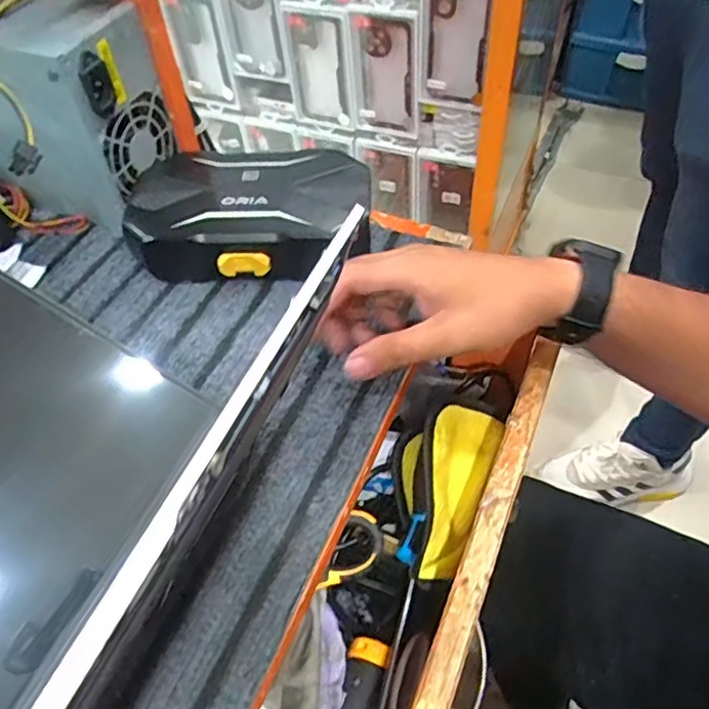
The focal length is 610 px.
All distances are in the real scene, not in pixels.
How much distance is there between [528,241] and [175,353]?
1.383 m

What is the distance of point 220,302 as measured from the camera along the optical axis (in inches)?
18.10

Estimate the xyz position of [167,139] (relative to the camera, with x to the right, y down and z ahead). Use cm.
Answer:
(-15.8, -18.1, 51.6)

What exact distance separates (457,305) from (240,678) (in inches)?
8.96

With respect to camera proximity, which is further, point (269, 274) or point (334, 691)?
point (269, 274)

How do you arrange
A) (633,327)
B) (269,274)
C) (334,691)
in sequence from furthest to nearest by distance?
(269,274)
(334,691)
(633,327)

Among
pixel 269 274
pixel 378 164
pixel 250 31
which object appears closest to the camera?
pixel 269 274

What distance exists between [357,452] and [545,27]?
1.845 metres

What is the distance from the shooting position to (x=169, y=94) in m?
0.498

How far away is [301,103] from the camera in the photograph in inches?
40.43

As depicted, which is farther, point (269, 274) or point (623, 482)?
point (623, 482)

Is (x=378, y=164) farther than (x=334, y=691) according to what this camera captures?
Yes

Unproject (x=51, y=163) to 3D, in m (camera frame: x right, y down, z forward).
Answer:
(-0.242, -0.153, 0.489)

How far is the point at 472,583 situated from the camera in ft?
1.085

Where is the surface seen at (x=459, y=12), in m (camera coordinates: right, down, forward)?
(0.139, -0.453, 0.810)

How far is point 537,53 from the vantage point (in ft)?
6.276

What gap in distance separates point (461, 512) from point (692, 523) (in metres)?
0.950

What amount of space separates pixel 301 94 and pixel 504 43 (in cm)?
34.5

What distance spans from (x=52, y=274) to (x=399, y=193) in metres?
0.710

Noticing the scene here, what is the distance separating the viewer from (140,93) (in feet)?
1.557

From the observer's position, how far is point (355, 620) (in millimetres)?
466

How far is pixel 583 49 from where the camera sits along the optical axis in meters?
1.927

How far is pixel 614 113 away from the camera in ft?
6.353
